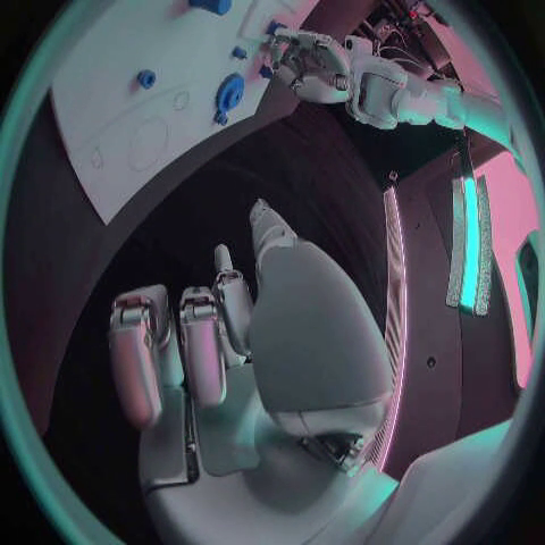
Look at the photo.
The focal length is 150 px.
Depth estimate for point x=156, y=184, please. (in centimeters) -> 21.0 centimeters
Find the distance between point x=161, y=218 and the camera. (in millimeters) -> 256 millimeters
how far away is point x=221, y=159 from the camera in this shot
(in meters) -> 0.360 meters
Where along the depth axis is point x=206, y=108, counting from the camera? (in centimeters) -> 17.9 centimeters
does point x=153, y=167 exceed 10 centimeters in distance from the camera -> yes
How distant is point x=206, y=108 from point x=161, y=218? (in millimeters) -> 186 millimeters
